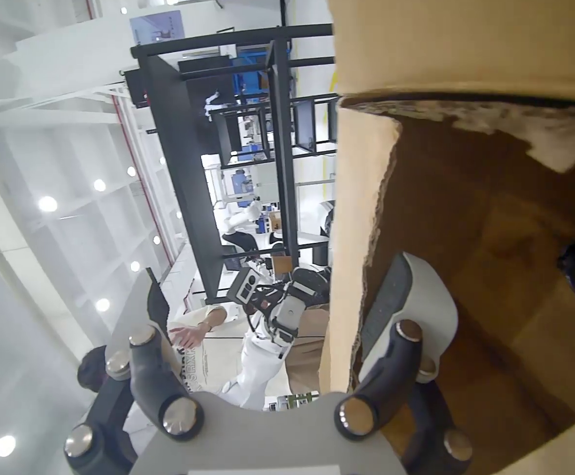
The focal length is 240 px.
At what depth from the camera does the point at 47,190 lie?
326.9 centimetres

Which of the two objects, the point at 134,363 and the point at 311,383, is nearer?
the point at 134,363

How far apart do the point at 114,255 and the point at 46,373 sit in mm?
2069

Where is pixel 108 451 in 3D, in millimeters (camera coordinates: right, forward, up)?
(-47, 56, -56)

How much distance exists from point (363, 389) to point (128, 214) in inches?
225.42

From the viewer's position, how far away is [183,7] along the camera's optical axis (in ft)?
7.430

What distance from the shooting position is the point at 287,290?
1.355 feet

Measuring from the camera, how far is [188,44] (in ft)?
1.650

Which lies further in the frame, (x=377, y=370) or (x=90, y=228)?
(x=90, y=228)

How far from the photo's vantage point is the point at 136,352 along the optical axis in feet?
0.236

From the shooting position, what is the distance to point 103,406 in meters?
0.066

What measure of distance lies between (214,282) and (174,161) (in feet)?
1.379

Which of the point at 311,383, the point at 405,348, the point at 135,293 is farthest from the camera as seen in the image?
the point at 311,383

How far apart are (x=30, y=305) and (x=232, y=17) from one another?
14.224 ft

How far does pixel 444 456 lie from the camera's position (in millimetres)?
59

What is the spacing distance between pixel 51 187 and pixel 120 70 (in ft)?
7.125

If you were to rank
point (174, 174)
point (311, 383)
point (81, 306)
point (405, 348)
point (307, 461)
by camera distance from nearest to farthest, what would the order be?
point (307, 461) → point (405, 348) → point (174, 174) → point (311, 383) → point (81, 306)

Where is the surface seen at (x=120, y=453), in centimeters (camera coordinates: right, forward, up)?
(-4.6, 5.8, -5.9)

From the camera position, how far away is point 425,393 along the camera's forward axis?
7.5cm

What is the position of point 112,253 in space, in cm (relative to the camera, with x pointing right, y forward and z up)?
(-327.2, 427.3, -32.4)

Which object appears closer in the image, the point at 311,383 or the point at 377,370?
the point at 377,370

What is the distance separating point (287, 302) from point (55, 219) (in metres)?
4.579

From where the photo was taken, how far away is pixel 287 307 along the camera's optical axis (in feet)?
1.341
